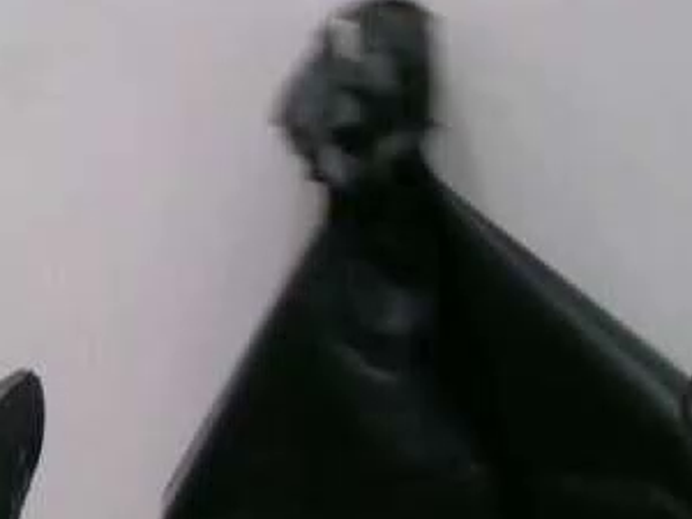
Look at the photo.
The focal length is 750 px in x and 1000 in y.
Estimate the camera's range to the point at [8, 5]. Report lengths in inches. 19.3 in.
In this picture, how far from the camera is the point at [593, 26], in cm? 37.5 cm.
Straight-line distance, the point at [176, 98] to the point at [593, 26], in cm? 23.2 cm.
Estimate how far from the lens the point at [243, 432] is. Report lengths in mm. 410 mm.
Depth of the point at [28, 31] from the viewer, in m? 0.488 m.
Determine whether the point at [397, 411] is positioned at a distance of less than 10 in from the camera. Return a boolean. False
